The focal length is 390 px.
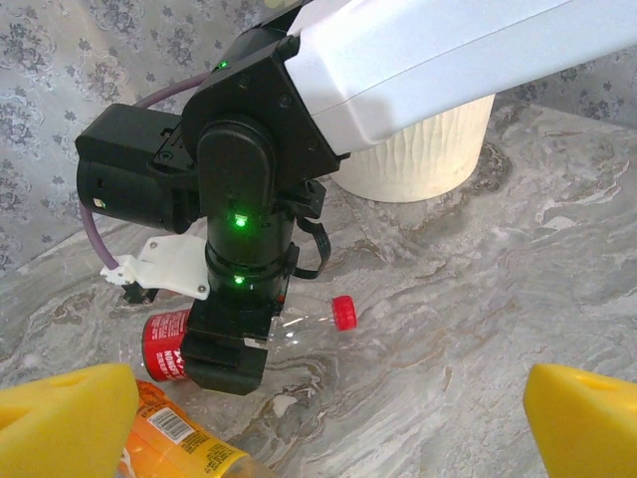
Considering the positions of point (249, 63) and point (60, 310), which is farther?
point (60, 310)

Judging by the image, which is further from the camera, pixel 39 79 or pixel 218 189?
pixel 39 79

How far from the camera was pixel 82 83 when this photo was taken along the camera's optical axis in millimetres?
481

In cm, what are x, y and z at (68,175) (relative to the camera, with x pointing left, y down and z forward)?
(34.2, -8.5, 51.8)

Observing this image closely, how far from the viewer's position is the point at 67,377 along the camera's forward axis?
8.3cm

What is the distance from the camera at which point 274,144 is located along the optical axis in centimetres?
17.3

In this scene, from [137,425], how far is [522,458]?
294 mm

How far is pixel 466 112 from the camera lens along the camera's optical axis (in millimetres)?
419

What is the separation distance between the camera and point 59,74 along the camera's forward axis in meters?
0.46

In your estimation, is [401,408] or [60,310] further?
[60,310]

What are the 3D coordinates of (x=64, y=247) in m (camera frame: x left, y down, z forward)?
(0.362, 0.011, 0.540)

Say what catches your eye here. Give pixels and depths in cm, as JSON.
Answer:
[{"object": "orange bottle", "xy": [189, 443], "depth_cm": 28.4}]

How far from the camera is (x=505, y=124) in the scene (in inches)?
23.15

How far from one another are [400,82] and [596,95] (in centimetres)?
64.0

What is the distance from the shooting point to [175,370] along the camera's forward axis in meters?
0.35

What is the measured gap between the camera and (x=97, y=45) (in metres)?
0.47

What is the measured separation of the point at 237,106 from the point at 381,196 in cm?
35.6

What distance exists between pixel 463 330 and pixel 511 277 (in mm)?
84
